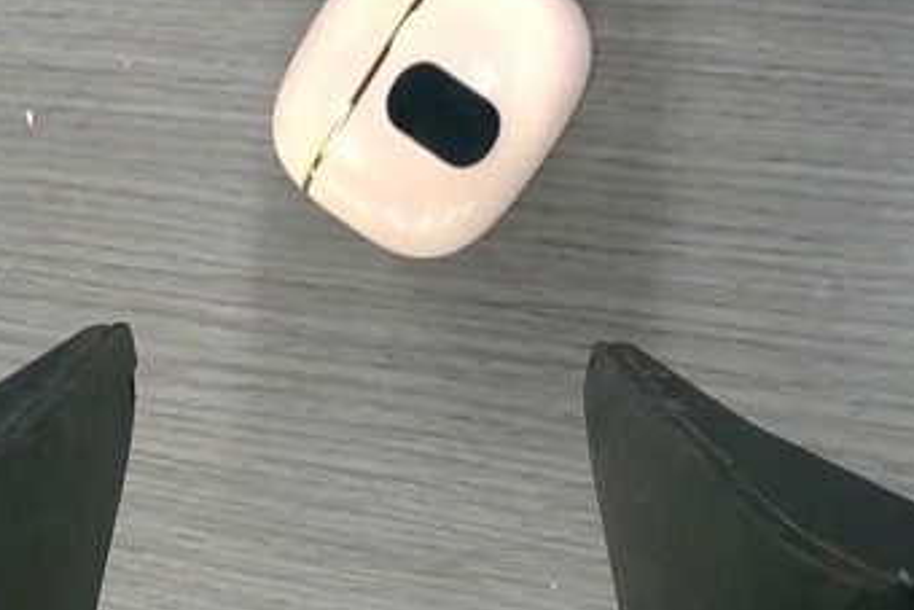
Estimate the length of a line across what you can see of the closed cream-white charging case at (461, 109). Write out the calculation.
Real size ≈ 4.3 cm
Opposite edges: (319, 14), (541, 162)
Apparent size = sqrt((541 - 319)^2 + (162 - 14)^2) = 267 px
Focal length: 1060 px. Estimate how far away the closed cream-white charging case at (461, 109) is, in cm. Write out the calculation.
Distance from the camera = focal length * real size / apparent size = 1060 * 4.3 / 267 = 17.1 cm
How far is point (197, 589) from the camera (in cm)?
22.2
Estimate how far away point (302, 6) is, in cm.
19.5
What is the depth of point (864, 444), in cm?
18.2
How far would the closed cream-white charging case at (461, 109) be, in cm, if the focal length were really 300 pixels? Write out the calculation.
Distance from the camera = focal length * real size / apparent size = 300 * 4.3 / 267 = 4.8 cm
